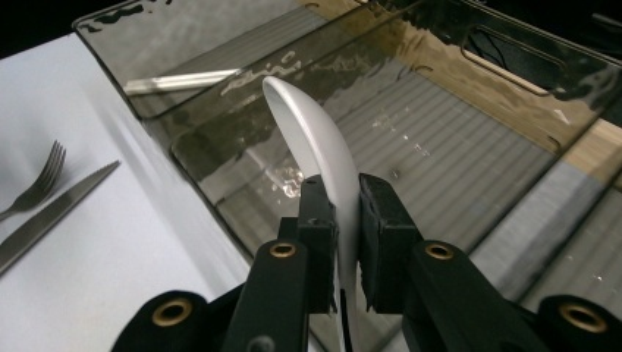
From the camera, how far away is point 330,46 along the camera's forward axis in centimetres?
25.1

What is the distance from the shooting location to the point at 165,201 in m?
0.253

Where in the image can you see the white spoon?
[311, 150]

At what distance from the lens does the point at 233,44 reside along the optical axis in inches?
14.22

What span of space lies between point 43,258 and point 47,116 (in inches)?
6.30

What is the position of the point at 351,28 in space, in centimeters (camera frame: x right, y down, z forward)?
(3.3, -11.8, 25.5)

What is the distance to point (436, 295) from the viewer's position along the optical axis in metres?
0.056

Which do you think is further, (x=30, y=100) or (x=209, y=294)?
(x=30, y=100)

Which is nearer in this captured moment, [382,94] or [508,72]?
[508,72]

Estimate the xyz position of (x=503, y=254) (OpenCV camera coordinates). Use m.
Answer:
(0.130, 0.053, 0.213)

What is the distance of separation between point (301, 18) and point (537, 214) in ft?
1.043

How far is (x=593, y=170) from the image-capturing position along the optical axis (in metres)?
0.242

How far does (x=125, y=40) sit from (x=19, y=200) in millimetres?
165

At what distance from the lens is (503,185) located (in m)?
0.243

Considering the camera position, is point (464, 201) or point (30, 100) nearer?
point (464, 201)

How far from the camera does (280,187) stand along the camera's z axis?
0.832 ft

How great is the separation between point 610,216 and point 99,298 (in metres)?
0.361

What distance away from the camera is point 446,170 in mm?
253
